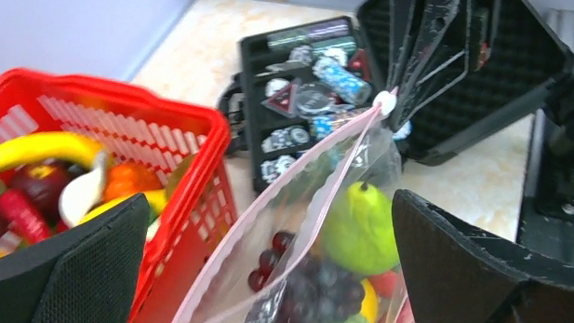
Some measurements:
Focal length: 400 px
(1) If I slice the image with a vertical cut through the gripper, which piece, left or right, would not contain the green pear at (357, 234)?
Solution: left
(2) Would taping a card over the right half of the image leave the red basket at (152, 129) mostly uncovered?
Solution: yes
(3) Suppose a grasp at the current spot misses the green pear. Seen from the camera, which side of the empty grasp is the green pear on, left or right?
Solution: right
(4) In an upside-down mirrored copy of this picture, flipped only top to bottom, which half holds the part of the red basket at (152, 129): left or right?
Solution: left
